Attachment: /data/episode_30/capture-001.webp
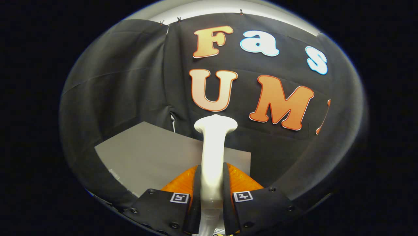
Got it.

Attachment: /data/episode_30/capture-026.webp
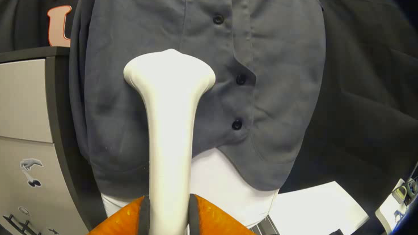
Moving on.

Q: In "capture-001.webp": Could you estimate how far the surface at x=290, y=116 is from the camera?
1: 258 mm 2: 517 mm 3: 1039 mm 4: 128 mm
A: 2: 517 mm
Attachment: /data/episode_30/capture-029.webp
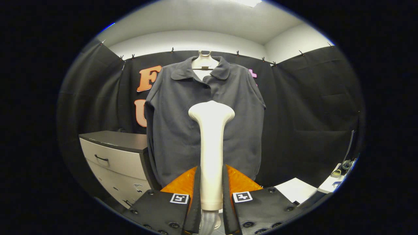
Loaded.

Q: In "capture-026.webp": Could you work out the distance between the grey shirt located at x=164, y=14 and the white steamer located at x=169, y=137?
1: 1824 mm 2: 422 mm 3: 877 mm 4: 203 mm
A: 4: 203 mm
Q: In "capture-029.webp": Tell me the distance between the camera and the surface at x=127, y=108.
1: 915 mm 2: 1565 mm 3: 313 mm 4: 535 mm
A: 1: 915 mm
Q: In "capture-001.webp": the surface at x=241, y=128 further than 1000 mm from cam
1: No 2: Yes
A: 1: No
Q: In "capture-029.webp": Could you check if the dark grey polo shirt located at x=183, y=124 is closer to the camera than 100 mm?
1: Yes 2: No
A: 2: No
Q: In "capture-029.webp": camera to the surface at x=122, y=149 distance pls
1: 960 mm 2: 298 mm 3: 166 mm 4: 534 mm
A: 2: 298 mm
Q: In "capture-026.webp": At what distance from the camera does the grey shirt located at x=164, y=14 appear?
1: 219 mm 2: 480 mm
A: 1: 219 mm
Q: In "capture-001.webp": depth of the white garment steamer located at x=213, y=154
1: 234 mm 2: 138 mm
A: 2: 138 mm
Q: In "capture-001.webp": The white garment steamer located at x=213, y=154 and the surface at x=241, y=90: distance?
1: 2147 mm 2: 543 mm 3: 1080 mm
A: 2: 543 mm
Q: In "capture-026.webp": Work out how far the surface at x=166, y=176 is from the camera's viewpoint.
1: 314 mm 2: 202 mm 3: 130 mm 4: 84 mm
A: 3: 130 mm
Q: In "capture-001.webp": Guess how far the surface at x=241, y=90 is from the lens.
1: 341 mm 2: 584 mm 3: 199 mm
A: 2: 584 mm
